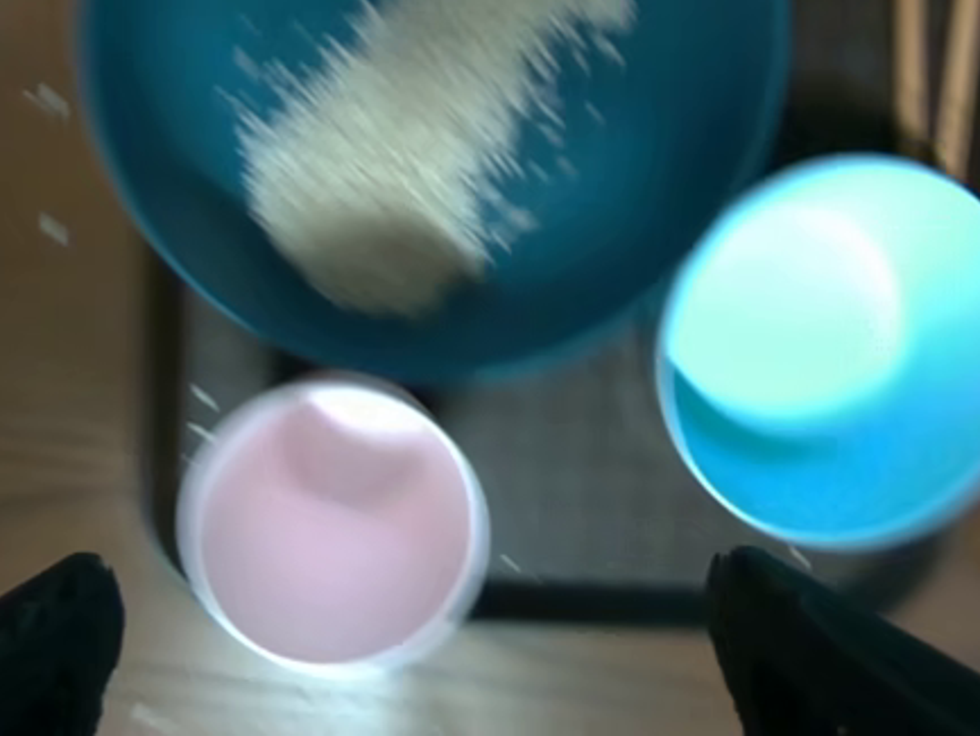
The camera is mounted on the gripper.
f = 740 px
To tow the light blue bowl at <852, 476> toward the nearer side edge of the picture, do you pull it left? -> no
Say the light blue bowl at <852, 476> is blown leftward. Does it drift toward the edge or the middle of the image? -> the middle
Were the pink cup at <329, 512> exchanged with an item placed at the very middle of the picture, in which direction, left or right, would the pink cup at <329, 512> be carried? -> right
